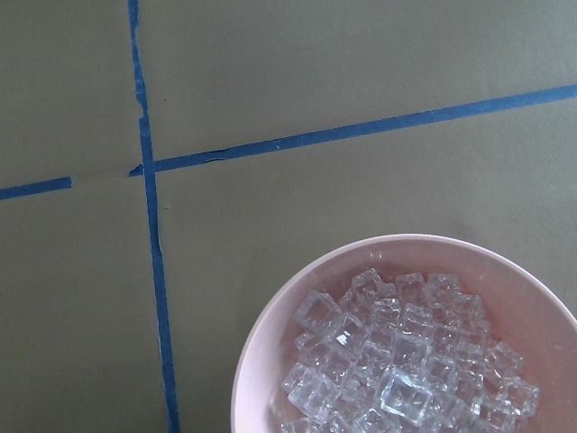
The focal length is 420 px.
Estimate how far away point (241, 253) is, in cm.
34.7
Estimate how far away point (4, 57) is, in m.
0.40
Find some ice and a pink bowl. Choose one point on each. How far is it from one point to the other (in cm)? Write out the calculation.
Ice: at (406, 397), depth ≈ 27.5 cm
Pink bowl: at (527, 316), depth ≈ 25.0 cm
Difference in the image plane ≈ 8.9 cm
Depth difference = 27.5 - 25.0 = 2.5 cm
Straight-line distance = sqrt(difference in the image plane^2 + depth difference^2) = sqrt(8.9^2 + 2.5^2) = 9.2 cm
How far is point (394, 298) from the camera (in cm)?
29.3
